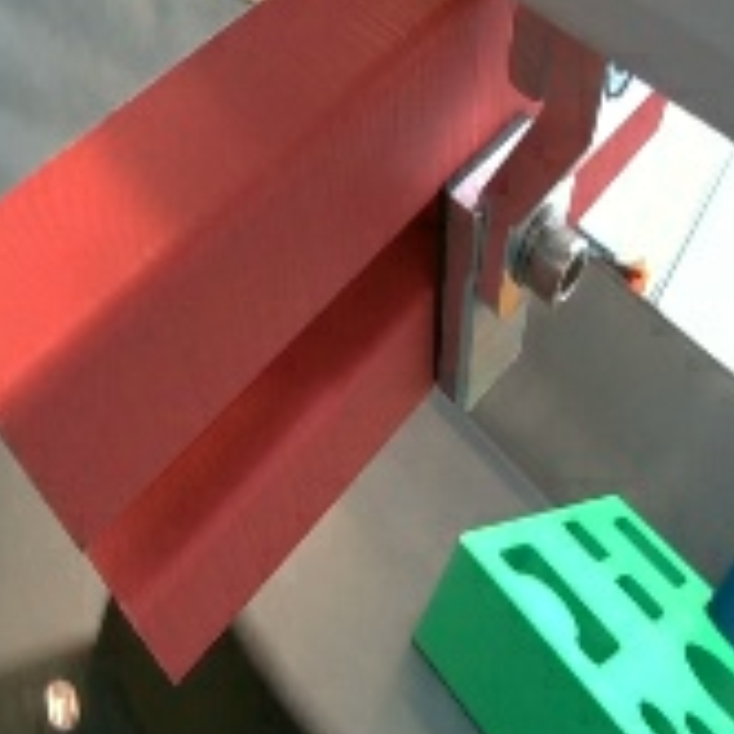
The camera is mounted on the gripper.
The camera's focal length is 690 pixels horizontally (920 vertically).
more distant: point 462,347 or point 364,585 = point 364,585
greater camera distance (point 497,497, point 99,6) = point 497,497
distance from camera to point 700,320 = 98.2 centimetres
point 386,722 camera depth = 28.5 centimetres
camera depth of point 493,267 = 12.2 centimetres
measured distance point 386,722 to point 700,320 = 85.8 centimetres
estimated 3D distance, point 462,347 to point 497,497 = 40.9 centimetres
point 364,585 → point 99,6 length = 30.7 centimetres
